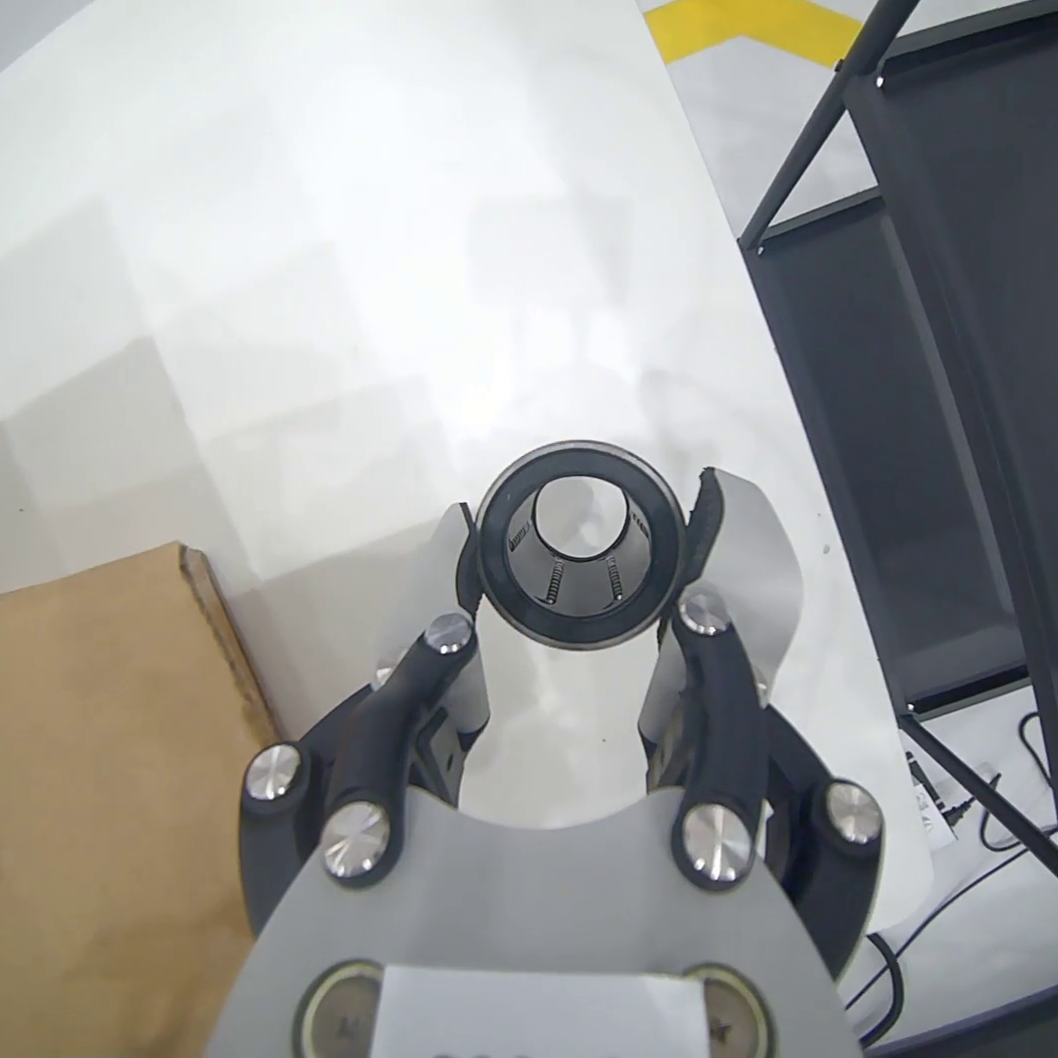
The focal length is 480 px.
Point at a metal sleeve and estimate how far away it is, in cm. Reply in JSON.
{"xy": [583, 629], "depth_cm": 12.1}
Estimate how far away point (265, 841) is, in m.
0.064
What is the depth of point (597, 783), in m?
0.234
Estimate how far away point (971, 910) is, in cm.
86.1
